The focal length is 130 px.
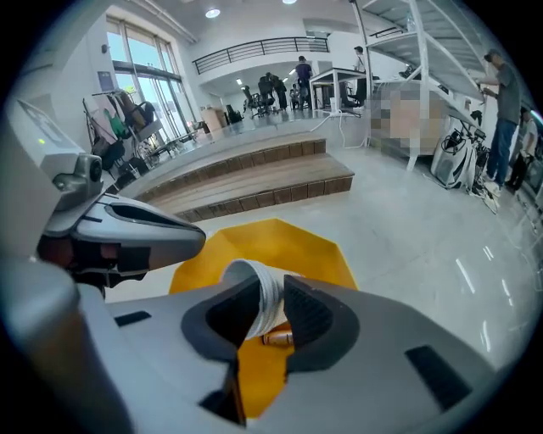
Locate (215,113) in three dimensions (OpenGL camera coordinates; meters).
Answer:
(-2.014, 3.715, -3.724)

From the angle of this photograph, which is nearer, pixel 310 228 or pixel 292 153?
pixel 310 228

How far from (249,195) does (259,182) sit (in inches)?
4.12

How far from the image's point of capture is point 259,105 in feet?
10.608

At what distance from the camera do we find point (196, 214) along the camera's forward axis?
0.659m

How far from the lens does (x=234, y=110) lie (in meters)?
4.912

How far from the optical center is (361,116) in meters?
0.865

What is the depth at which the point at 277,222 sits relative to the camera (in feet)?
0.596

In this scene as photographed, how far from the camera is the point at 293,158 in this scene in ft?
2.645

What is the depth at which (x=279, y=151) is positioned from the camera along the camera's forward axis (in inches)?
31.08

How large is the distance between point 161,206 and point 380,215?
1327 millimetres

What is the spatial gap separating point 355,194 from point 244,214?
0.592 metres

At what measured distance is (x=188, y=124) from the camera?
3671mm

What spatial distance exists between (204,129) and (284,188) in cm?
527.3

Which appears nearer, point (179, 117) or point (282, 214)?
point (282, 214)

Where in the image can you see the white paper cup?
(271,298)

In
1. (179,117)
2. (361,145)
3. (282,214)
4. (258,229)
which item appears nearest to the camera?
(258,229)

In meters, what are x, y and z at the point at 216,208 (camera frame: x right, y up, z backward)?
(-0.286, 0.036, -0.642)
